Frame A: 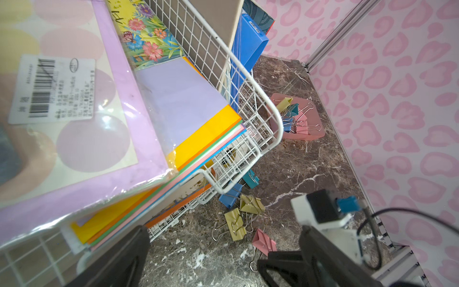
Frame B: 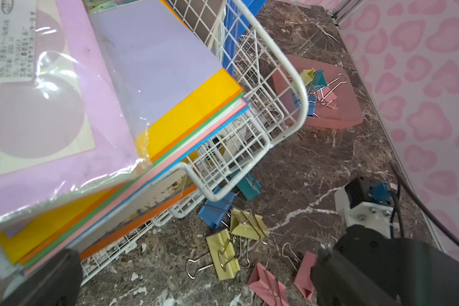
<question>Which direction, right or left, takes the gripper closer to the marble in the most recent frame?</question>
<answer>left</answer>
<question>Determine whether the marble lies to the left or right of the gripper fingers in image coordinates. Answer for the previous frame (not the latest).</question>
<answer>right</answer>
